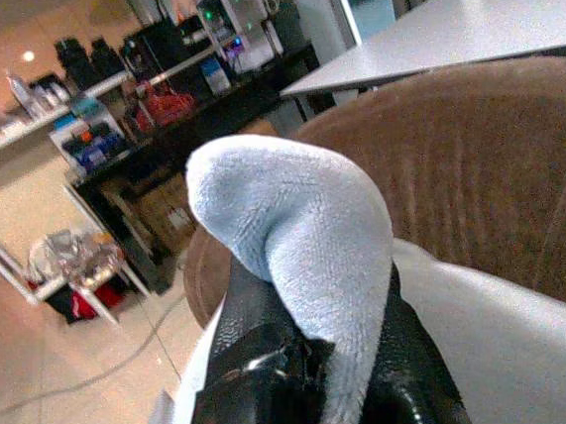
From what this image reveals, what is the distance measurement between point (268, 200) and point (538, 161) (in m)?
0.502

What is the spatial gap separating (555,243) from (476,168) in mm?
131

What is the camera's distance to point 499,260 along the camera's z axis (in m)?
0.527

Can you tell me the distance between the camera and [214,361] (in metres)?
0.063

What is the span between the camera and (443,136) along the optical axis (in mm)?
570

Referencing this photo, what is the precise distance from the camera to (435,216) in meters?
0.592

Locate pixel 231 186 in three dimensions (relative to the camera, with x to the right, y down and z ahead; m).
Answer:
(-0.008, -0.004, 0.063)

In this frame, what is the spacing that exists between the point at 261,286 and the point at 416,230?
1.943 feet

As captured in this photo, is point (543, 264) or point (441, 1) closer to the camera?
point (543, 264)

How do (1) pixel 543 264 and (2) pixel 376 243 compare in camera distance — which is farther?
(1) pixel 543 264

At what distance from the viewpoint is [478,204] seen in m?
0.535

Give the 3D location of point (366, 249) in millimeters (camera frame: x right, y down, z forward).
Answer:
(13, 6, 62)

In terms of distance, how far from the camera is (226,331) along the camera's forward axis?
6.6 centimetres

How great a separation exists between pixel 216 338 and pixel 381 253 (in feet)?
0.100

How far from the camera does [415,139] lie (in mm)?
605

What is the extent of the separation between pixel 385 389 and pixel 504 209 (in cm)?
51.9

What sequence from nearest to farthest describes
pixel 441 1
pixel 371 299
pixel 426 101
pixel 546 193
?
pixel 371 299
pixel 546 193
pixel 426 101
pixel 441 1

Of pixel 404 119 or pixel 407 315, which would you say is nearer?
pixel 407 315

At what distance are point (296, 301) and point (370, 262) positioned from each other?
0.042 ft

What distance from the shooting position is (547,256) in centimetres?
46.4

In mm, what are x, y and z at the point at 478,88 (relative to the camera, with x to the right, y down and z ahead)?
(264, -167, 547)

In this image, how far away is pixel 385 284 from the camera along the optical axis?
2.50 inches

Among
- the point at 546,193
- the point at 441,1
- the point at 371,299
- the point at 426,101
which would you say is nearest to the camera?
the point at 371,299
